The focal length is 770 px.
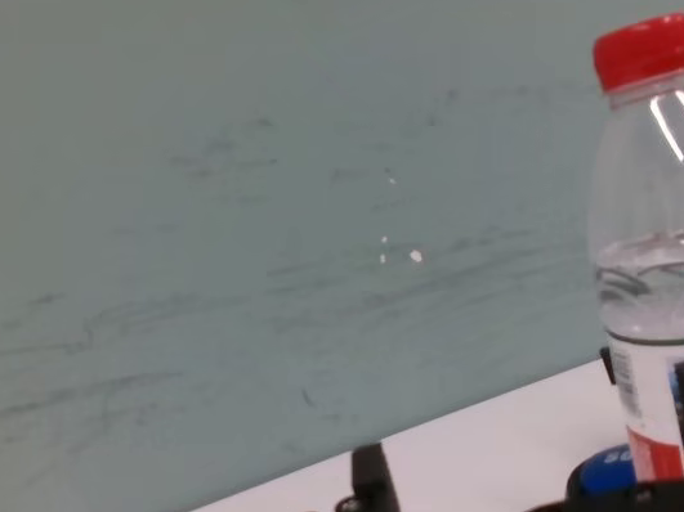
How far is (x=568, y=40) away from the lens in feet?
1.971

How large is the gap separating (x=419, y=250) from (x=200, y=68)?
0.198m

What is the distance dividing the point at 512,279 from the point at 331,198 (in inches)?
6.33

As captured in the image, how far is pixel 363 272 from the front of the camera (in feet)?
1.825

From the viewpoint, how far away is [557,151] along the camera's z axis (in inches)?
23.81

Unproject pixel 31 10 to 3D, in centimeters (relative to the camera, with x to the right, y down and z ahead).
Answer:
(-18.3, -14.5, 47.2)

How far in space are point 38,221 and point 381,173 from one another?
0.230 m

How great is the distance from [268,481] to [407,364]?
131 millimetres

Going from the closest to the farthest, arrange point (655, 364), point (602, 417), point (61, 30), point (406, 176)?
point (655, 364) → point (61, 30) → point (602, 417) → point (406, 176)

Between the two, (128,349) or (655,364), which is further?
(128,349)

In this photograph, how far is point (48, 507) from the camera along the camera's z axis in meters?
0.493

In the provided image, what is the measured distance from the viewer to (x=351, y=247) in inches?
21.72

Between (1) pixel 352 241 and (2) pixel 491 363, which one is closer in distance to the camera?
(1) pixel 352 241

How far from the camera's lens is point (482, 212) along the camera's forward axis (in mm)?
586

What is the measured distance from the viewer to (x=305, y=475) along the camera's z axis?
53.2 cm

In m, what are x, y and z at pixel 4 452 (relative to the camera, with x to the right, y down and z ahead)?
(-0.208, 0.121, 0.483)

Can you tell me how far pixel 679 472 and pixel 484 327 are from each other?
34.0cm

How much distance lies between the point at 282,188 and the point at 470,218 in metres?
0.148

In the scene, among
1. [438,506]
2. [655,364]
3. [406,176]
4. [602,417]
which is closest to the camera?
[655,364]

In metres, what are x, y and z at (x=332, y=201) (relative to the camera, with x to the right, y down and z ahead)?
(-0.006, -0.038, 0.545)

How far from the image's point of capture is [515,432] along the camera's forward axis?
0.520 meters

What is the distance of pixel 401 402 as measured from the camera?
1.877 feet

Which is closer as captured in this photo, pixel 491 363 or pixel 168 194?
pixel 168 194
